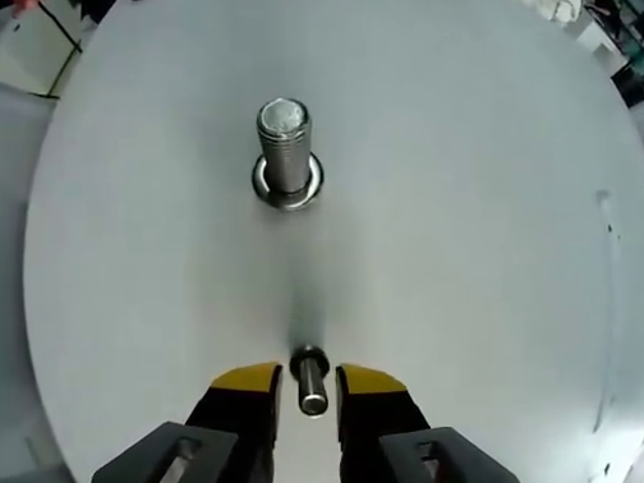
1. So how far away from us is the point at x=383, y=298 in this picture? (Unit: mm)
approximately 140 mm
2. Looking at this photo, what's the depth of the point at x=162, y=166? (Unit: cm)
approximately 14.5 cm
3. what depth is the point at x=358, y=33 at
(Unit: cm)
approximately 17.9 cm
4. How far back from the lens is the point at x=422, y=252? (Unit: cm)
approximately 14.6 cm
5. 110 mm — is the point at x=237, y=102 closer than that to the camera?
no
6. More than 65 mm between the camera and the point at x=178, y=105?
yes
